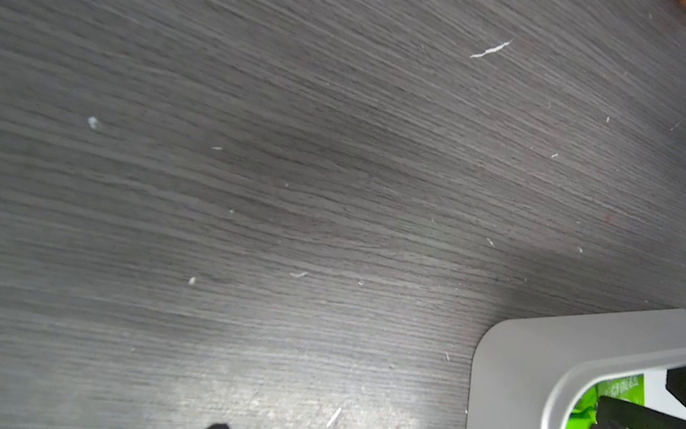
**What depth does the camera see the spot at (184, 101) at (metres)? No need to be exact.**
roughly 0.14 metres

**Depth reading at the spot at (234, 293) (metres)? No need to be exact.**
roughly 0.15 metres

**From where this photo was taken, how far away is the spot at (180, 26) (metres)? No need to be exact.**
roughly 0.14 metres

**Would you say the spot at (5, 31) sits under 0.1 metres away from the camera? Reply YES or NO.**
NO

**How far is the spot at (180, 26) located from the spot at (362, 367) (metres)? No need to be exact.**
roughly 0.14 metres

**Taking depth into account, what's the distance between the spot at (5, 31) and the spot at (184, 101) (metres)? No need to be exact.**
roughly 0.05 metres

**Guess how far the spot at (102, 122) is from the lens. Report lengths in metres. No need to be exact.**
roughly 0.14 metres

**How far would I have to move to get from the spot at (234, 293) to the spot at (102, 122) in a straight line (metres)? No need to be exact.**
roughly 0.07 metres

